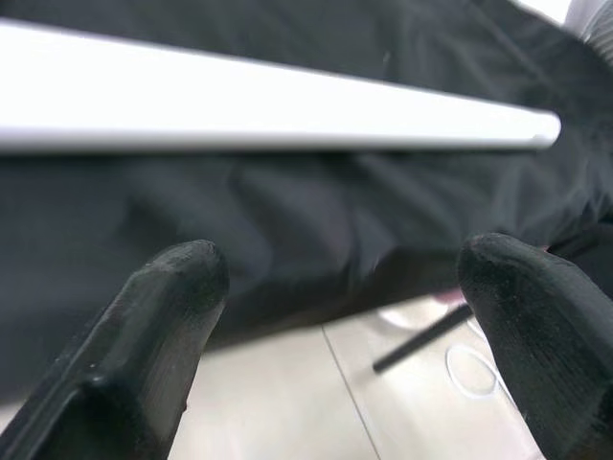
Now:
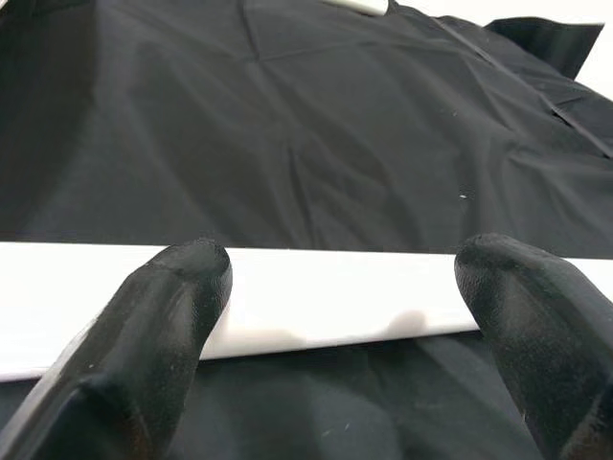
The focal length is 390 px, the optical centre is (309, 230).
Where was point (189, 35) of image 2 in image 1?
out of view
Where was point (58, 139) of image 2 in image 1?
out of view
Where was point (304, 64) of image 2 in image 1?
out of view
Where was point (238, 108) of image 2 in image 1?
out of view
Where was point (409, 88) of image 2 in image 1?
out of view
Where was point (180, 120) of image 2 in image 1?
out of view
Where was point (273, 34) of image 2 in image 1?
out of view
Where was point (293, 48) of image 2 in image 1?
out of view
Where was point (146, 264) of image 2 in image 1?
on the gripper
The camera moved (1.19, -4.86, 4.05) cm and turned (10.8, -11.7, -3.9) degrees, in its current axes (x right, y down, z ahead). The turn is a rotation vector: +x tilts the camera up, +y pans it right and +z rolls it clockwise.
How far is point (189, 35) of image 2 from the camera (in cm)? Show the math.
Same point in image 1: out of view, so can't triangulate
Estimated depth: about 29.3 cm
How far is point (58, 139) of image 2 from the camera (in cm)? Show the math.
Same point in image 1: out of view, so can't triangulate
Estimated depth: about 17.3 cm
